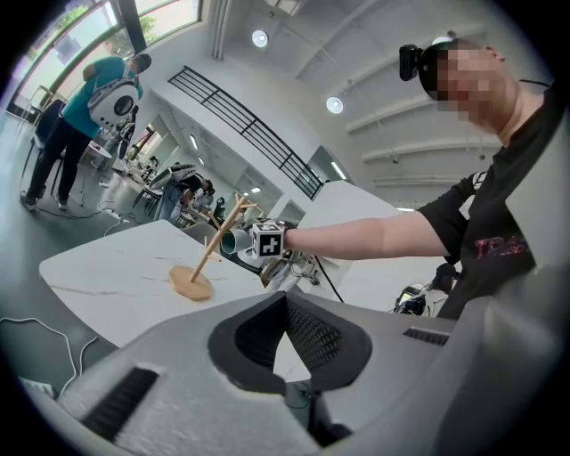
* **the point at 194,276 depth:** 0.4 metres
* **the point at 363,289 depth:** 1.8 metres
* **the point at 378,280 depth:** 1.7 metres
